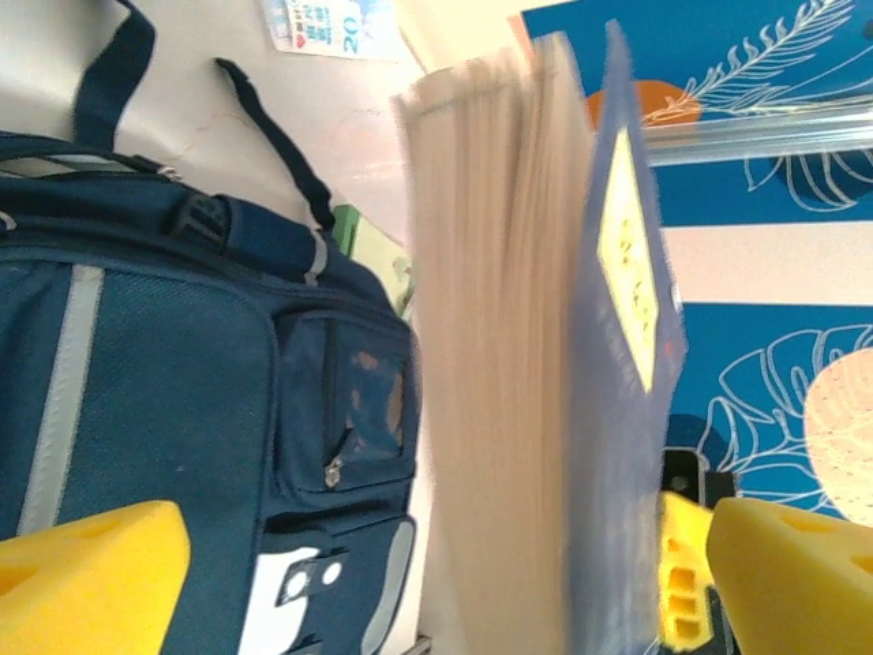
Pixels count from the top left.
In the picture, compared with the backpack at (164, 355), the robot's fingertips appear lower.
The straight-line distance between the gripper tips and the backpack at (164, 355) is 19 centimeters.
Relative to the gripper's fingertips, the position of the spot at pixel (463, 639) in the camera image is lower.
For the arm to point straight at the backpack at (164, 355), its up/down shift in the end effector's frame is 4 centimeters down.
